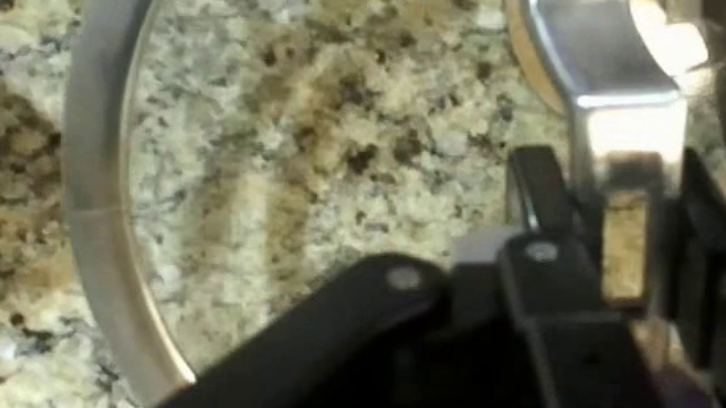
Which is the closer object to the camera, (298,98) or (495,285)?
(495,285)

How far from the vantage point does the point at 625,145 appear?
0.483 feet

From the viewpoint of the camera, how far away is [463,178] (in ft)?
0.893

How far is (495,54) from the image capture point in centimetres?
26.3

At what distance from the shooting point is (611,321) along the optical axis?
0.105m

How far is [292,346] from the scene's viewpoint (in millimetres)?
109

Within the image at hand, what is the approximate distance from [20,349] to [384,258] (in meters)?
0.169

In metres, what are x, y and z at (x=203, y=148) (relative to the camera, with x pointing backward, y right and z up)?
(-0.258, -0.041, 0.015)

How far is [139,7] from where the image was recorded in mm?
168

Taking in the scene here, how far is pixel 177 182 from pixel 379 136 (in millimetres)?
55

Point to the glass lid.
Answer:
[108, 94]

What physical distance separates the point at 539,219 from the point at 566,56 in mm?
31

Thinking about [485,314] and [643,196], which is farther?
[643,196]

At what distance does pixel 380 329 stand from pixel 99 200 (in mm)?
84

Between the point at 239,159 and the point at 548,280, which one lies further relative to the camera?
the point at 239,159

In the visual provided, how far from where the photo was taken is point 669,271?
0.154m

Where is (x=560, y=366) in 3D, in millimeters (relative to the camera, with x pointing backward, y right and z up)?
(-97, 20, -16)

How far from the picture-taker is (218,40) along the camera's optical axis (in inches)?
9.90
